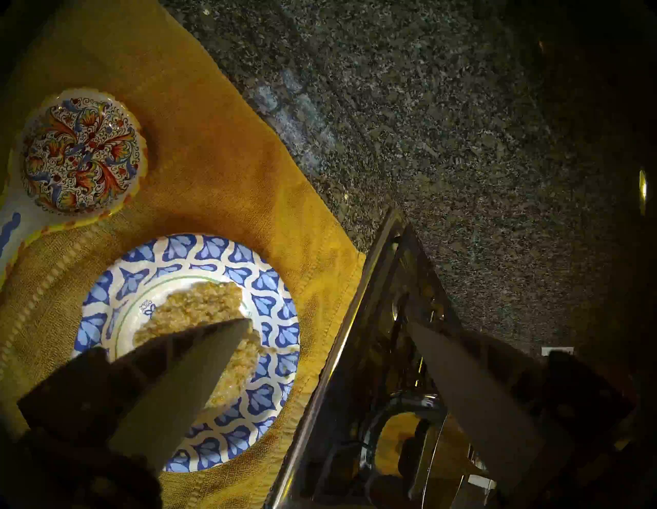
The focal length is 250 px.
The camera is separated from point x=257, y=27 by 11.8 in.
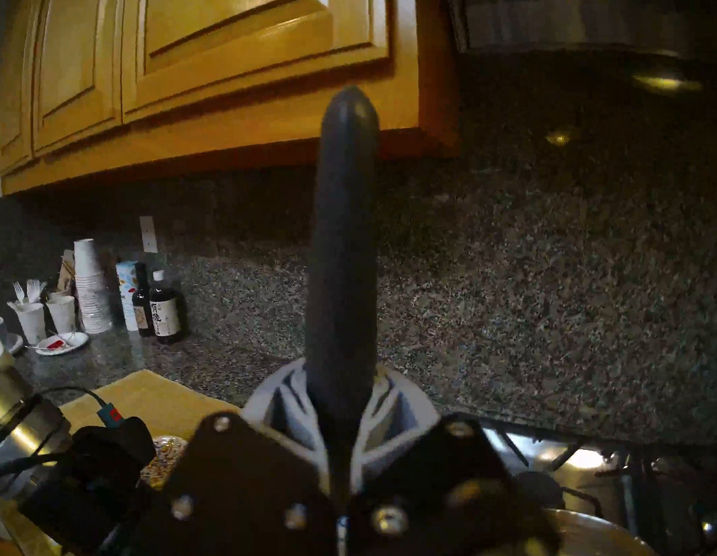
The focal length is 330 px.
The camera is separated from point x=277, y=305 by 30.1 in.
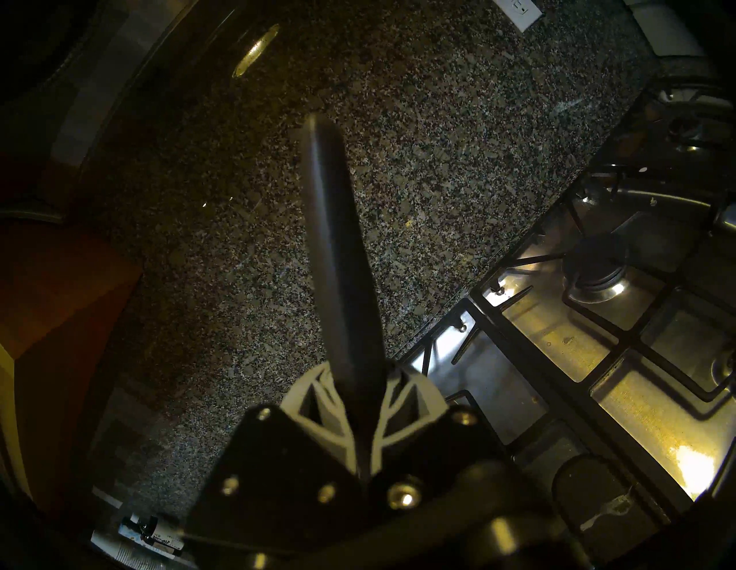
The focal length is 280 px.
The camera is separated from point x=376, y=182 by 17.1 in.
